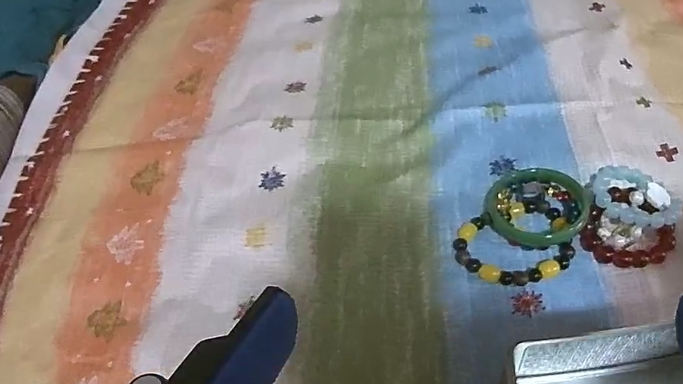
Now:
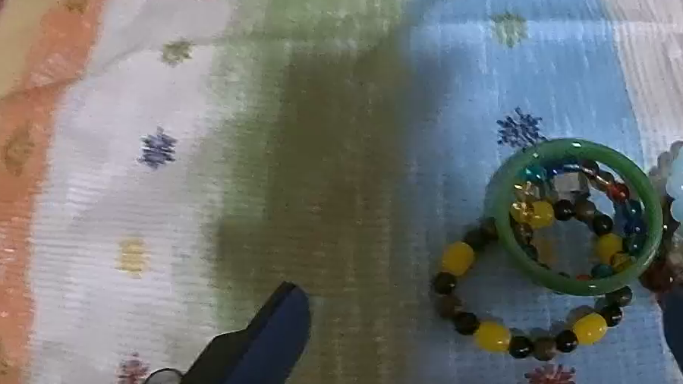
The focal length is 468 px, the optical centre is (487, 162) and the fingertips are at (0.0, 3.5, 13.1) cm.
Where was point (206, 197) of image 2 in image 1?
[310, 203]
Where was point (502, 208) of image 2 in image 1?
[492, 207]
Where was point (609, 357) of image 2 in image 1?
[563, 286]
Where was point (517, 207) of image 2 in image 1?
[502, 206]
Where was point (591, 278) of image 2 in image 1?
[546, 237]
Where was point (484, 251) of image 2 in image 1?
[483, 228]
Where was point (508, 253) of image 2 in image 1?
[498, 229]
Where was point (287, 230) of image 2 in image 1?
[364, 221]
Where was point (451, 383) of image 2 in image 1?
[466, 299]
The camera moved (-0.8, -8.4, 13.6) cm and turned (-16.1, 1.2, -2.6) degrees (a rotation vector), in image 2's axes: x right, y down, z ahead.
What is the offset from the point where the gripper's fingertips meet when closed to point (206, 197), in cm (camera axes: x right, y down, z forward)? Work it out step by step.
Match in image 1: (310, 203)
Lens distortion: large, but it mostly cancels out here
With the camera's turn undone = (310, 203) rotated by (16.1, -1.2, 2.6) degrees = (297, 61)
Disparity in y = 61 - 197 = -136 px
Pixels from centre = 61 - 162 = -101 px
Depth = (focal length × move down - pixels from centre × move ahead) / disparity = (468 × (-8.4) - (-101) × 13.6) / (-136) = (-3931.2 - (-1373.6)) / (-136) = -2557.6 / (-136) = 18.8 cm
Right of the camera ≈ -13.0 cm
Down from the camera ≈ 1.6 cm
From the fingertips = (right, down, depth) - fingertips = (-13.0, 1.6, 18.8) - (0.0, 3.5, 13.1) = (-13.0, -1.9, 5.7) cm
Between the fingers? no
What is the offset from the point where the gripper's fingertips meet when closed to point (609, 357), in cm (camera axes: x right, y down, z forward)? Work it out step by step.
Match in image 1: (563, 286)
Lens distortion: large, but it mostly cancels out here
With the camera's turn undone = (563, 286) rotated by (16.1, -1.2, 2.6) degrees = (548, 155)
Disparity in y = 155 - 357 = -202 px
Pixels from centre = 155 - 162 = -7 px
Depth = (focal length × move down - pixels from centre × move ahead) / disparity = (468 × (-8.4) - (-7) × 13.6) / (-202) = (-3931.2 - (-95.2)) / (-202) = -3836 / (-202) = 19.0 cm
Right of the camera ≈ 5.4 cm
Down from the camera ≈ 8.6 cm
From the fingertips = (right, down, depth) - fingertips = (5.4, 8.6, 19.0) - (0.0, 3.5, 13.1) = (5.4, 5.1, 5.9) cm
Between the fingers? no
